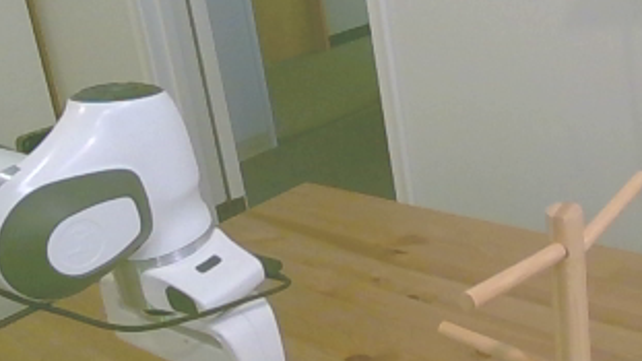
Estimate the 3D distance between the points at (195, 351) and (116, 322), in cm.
11.1
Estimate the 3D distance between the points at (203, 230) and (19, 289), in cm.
14.6
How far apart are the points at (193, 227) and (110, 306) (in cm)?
15.6
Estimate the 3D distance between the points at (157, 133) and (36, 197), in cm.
10.0
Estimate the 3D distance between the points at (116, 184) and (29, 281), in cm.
8.3
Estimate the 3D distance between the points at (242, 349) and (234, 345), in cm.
0.8
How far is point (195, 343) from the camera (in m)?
0.669
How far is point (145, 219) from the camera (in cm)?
59.7
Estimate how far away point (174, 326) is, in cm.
68.4
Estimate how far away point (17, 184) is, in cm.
55.4
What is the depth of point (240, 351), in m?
0.627
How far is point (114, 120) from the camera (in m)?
0.596
